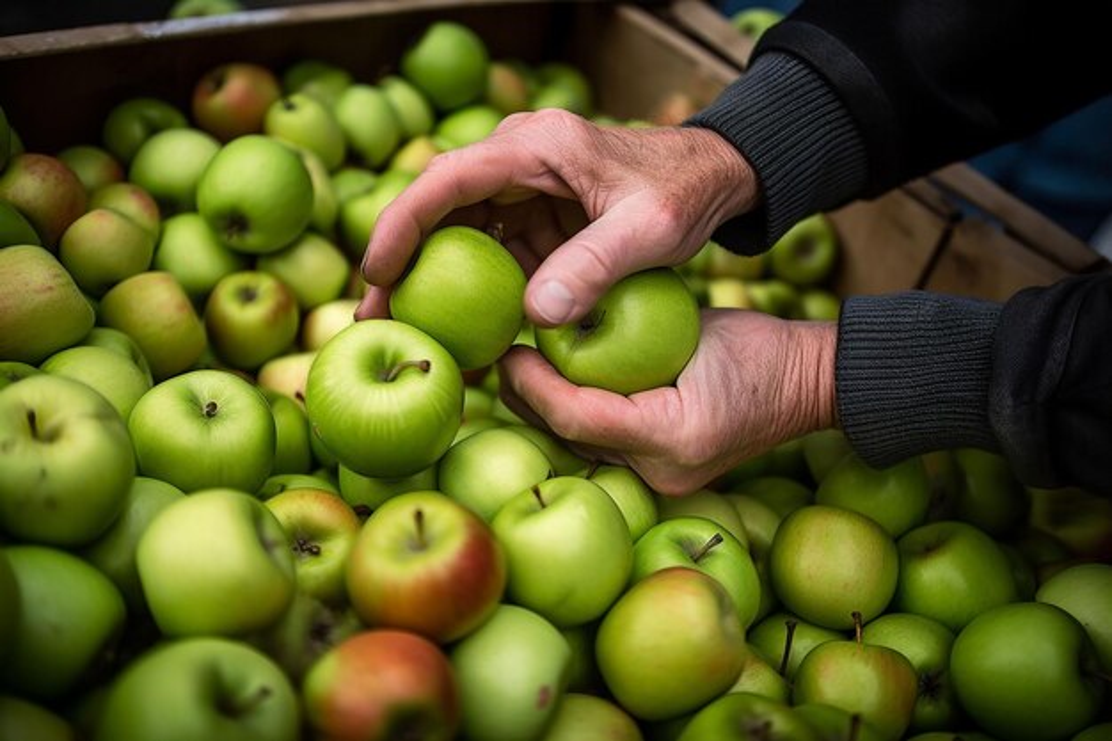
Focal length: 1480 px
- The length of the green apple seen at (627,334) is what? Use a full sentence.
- The longest side of the green apple seen at (627,334) is approximately 7 centimeters.
